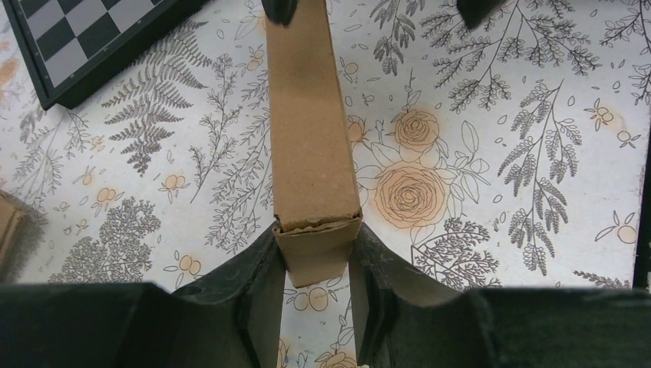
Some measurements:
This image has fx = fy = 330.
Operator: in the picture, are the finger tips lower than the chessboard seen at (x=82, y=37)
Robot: yes
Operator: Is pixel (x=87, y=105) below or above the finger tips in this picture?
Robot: above
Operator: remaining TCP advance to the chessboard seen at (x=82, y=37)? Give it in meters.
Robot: 0.197 m
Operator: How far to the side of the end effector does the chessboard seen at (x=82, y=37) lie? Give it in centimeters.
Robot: left: 20.8 cm
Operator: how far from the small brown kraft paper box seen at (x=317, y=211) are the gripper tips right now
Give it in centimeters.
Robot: 5.2 cm
